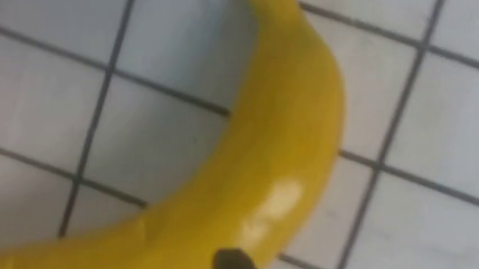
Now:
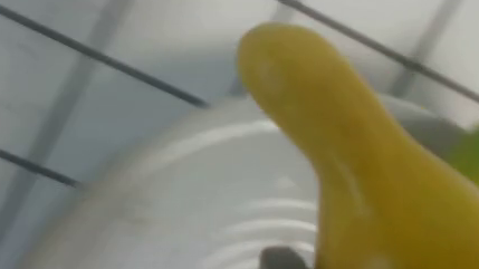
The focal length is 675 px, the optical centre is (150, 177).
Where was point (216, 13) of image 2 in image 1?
out of view
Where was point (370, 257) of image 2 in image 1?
moved
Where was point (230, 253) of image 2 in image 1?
out of view
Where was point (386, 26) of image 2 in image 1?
out of view
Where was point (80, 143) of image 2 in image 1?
out of view
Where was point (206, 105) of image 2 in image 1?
out of view
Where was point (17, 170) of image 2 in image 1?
out of view
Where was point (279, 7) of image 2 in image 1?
out of view
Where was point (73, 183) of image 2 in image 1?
out of view
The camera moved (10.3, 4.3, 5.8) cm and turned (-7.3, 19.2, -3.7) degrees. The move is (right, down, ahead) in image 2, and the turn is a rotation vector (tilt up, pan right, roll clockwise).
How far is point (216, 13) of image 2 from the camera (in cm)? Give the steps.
In image 1: out of view, so can't triangulate
Depth ≈ 21.8 cm
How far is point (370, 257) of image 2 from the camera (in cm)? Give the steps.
In image 1: it moved, so can't triangulate
Depth ≈ 9.0 cm
